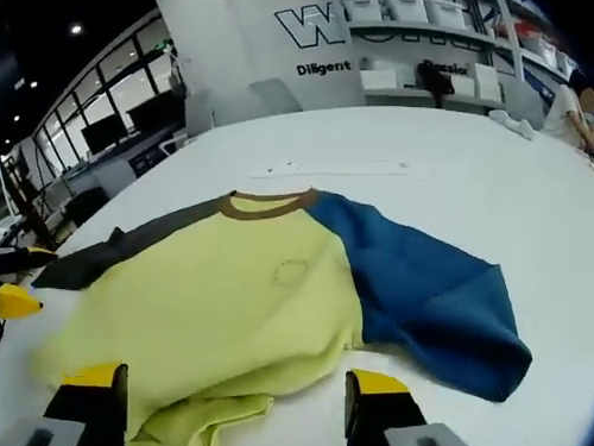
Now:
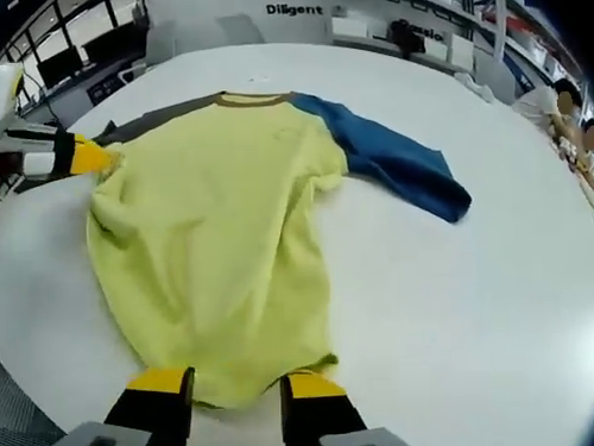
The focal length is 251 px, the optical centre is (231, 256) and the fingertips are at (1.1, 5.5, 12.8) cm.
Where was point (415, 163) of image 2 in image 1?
[461, 321]
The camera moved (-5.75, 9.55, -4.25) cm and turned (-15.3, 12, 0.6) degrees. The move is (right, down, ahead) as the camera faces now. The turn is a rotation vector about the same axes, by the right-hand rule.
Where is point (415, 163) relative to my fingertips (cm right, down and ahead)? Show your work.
Same point in image 1: (461, 321)
Lens distortion: too large to triangulate
Estimated depth ~ 18.3 cm
Right of the camera ~ 17.8 cm
Down from the camera ~ -9.0 cm
Offset = (right, down, depth) - fingertips = (17.8, -9.0, 18.3) - (1.1, 5.5, 12.8) = (16.7, -14.5, 5.5) cm
Between the fingers? no
